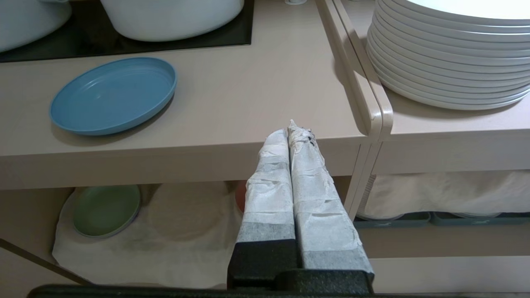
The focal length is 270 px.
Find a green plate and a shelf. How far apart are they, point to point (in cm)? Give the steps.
Green plate: pixel (105, 210), depth ≈ 79.6 cm
Shelf: pixel (198, 265), depth ≈ 74.0 cm
Difference across the image ≈ 32.6 cm
Depth difference = 79.6 - 74.0 = 5.6 cm
Straight-line distance = √(difference across the image² + depth difference²) = √(32.6² + 5.6²) = 33.1 cm
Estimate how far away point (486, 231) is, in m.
0.76
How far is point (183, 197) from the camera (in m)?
0.81
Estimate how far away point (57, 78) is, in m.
0.50
